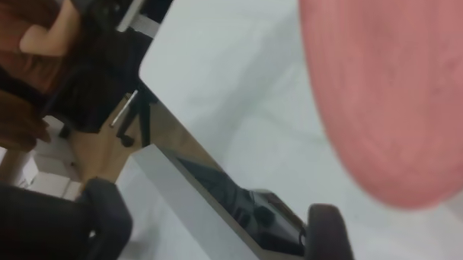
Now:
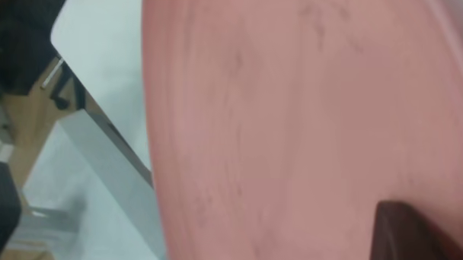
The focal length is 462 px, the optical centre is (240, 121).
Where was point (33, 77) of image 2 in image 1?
[104, 116]
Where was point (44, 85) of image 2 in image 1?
[113, 123]
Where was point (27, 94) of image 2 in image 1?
[97, 132]
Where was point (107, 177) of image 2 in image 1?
[179, 207]
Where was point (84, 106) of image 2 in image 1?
[151, 142]
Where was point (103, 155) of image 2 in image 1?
[173, 186]
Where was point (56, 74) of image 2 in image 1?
[124, 113]
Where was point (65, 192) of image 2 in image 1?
[139, 222]
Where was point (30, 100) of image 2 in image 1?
[97, 138]
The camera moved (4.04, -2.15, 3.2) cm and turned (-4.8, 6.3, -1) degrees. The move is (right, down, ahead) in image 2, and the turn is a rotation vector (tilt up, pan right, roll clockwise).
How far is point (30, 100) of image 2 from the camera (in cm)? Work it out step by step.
Match in image 1: (97, 138)
Lens distortion: small
With the camera's turn undone = (97, 138) rotated by (4.8, -6.3, 1) degrees = (39, 96)
Parallax in x = 39 − 30 = 9 px, too small to triangulate
Estimated depth ≈ 302.1 cm
